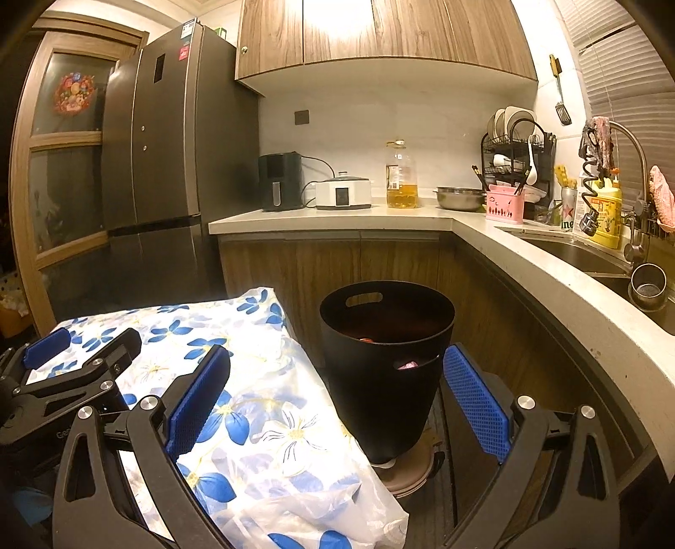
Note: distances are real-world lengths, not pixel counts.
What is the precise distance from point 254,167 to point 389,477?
154.3cm

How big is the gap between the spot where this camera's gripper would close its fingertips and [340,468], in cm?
18.8

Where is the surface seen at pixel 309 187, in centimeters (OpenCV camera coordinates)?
(-14.5, -49.0, 138.7)

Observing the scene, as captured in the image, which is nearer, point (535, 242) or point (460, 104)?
point (535, 242)

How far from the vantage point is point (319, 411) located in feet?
0.98

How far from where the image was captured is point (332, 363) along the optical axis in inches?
14.92

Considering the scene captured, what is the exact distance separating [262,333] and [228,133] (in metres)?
1.06

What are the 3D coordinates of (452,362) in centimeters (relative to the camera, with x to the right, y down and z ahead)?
(5.5, 4.0, 10.9)

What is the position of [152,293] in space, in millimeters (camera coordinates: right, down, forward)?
(-906, 86, 1055)

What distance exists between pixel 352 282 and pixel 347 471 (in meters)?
0.81

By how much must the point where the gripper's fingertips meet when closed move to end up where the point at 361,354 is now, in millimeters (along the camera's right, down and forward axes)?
(32, 66, 198)

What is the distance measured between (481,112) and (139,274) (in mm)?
2061

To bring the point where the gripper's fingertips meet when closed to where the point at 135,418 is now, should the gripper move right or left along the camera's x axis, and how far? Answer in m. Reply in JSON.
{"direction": "left", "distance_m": 0.065}

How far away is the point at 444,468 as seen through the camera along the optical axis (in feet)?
1.63

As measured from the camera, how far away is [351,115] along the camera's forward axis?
4.190ft

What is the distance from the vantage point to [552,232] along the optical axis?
66.3 cm

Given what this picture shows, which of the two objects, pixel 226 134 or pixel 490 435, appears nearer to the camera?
pixel 490 435

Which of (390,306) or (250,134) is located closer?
(390,306)

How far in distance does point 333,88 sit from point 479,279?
131.1cm

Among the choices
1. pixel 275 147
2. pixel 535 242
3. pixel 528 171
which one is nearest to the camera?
pixel 535 242

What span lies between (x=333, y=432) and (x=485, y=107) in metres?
1.68

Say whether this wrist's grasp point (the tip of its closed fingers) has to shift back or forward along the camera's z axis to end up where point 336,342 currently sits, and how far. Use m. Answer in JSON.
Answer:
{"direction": "forward", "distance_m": 0.222}

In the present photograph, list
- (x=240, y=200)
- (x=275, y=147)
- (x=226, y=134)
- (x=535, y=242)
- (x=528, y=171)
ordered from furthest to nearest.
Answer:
(x=275, y=147) > (x=240, y=200) > (x=226, y=134) > (x=528, y=171) > (x=535, y=242)

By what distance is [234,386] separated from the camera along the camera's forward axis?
1.094 ft

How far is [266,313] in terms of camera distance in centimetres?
57.1

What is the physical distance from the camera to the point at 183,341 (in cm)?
42.9

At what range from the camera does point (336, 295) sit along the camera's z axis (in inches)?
18.98
